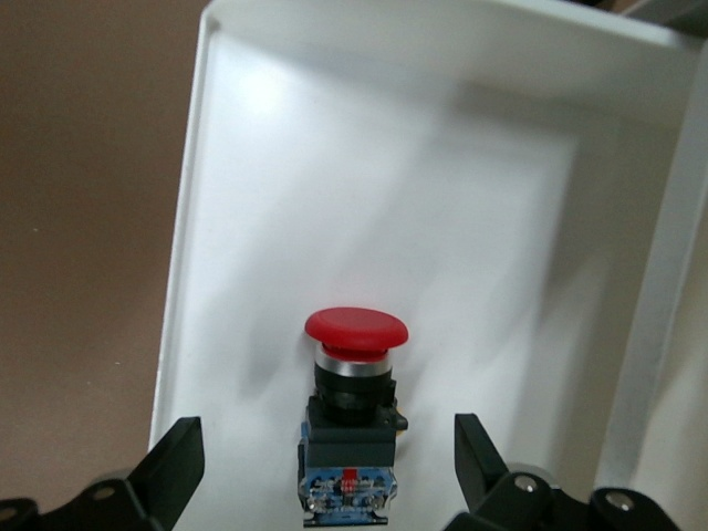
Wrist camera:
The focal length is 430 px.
[INFO] point (115,449) z-depth: 323 mm.
[INFO] straight-line distance point (354,291) to point (40,81): 269 mm.
[INFO] point (489,415)–point (292,306) distance: 101 mm.
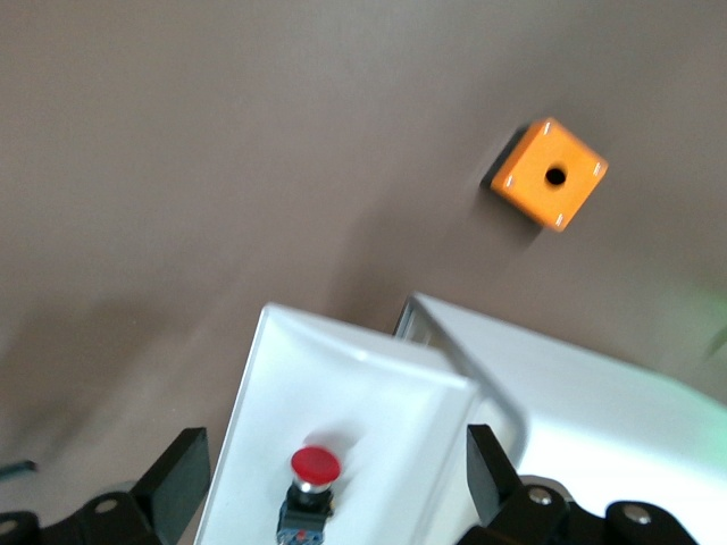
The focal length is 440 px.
[INFO] point (595,67) z-depth: 449 mm.
[INFO] straight-line distance point (466,76) to point (595,67): 138 mm.
[INFO] point (359,229)–point (477,239) distance: 129 mm.
